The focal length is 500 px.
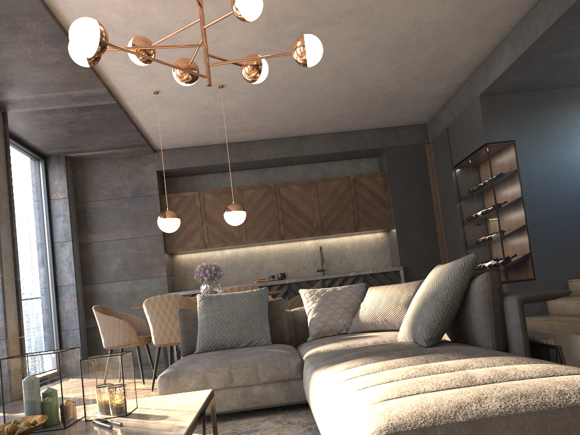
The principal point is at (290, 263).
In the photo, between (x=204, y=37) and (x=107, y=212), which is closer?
(x=204, y=37)

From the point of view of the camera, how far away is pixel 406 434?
1178 millimetres

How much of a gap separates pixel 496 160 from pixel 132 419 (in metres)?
5.27

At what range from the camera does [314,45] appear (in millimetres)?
3022

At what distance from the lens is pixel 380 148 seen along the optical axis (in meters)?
7.51

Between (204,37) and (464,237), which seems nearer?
(204,37)

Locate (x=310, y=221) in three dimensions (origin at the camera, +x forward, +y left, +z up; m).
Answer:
(7.48, -0.31, 0.63)

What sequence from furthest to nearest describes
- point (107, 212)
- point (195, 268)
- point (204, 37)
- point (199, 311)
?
point (195, 268) → point (107, 212) → point (199, 311) → point (204, 37)

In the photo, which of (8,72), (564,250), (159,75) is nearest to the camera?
(8,72)

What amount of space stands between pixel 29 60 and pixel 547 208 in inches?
218

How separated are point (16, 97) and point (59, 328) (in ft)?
10.0

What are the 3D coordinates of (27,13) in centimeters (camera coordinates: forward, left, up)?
(374, 196, 186)

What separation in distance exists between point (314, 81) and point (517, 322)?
423cm

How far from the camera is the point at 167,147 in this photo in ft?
23.8

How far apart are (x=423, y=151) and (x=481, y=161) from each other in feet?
5.32

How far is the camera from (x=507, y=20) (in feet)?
15.6

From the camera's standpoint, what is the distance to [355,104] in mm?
6436

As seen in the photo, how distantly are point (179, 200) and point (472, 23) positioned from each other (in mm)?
4505

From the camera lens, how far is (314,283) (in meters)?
7.19

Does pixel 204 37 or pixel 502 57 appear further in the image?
pixel 502 57

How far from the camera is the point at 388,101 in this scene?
6.47 m

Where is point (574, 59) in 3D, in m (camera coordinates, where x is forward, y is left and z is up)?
(5.09, -2.89, 2.08)

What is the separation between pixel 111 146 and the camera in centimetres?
679
